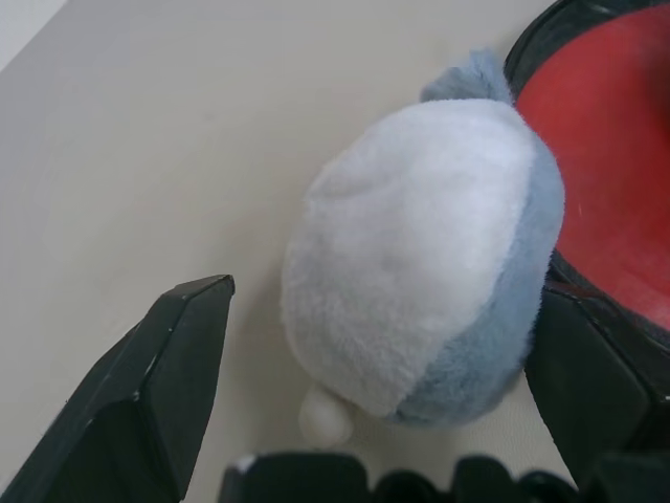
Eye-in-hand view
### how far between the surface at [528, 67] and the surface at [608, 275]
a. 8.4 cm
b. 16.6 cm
a

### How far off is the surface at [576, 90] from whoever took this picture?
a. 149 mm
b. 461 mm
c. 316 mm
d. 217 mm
a

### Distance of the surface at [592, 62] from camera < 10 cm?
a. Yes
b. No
b

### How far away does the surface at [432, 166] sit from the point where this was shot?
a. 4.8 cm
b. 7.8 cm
b

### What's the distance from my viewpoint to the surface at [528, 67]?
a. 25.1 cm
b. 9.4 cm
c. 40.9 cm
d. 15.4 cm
d

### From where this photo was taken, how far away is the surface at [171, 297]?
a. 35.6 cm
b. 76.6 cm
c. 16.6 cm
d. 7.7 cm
d

